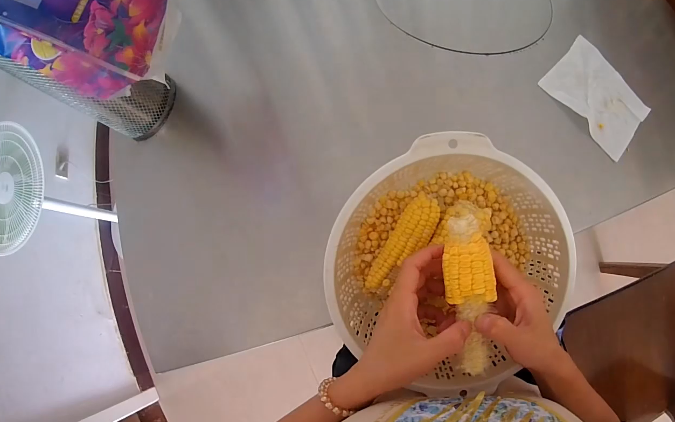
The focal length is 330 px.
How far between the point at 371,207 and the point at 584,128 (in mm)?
311

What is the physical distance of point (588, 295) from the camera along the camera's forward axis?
0.867 m

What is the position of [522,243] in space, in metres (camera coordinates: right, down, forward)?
(0.212, 0.035, 0.340)

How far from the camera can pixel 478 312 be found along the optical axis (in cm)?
24.7

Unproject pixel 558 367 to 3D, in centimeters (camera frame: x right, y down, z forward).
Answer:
(19.3, 14.1, 22.5)

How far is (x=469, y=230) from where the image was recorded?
0.818ft

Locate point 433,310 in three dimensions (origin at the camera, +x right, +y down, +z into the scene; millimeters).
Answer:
(90, 96, 299)

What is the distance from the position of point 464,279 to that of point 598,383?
57.1 cm

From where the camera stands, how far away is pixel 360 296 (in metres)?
0.369

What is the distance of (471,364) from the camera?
0.808ft

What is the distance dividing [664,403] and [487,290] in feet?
2.505

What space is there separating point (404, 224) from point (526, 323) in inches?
5.96

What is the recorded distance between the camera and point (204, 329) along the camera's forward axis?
1.375 ft

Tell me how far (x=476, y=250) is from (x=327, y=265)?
0.131m

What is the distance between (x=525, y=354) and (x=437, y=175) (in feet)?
0.689

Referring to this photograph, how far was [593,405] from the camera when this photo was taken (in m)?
0.219

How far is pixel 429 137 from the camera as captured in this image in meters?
0.276

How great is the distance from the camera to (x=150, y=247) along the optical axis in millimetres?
460
